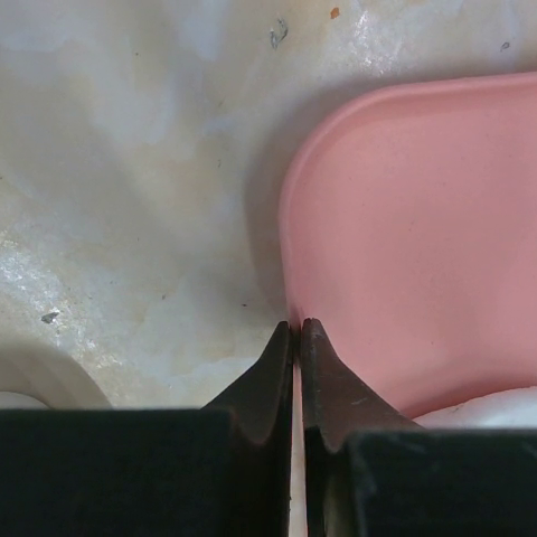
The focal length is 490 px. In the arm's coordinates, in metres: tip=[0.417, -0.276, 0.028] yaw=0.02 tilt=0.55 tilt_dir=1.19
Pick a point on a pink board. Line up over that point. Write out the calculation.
Pink board: pixel (525, 212)
Going straight down, the gripper lands at: (295, 319)
Offset right in the image ≈ 0.077 m
Offset up in the image ≈ 0.032 m
Image right, in the arm's axes = (cos(yaw), sin(yaw)) = (cos(0.02), sin(0.02)) = (1.000, 0.020)
Image up, in the arm's axes = (-sin(yaw), cos(yaw)) = (-0.020, 1.000)
Move = offset right * image right + offset up * image up = 0.077 * (1.000, 0.020) + 0.032 * (-0.020, 1.000) = (0.076, 0.034) m
Target = tip + move = (0.417, -0.276) + (0.076, 0.034) = (0.493, -0.242) m
Length of the move = sqrt(0.076^2 + 0.034^2) = 0.083 m
Lined up to begin with (within 0.02 m)? 0.083 >= 0.02, so no
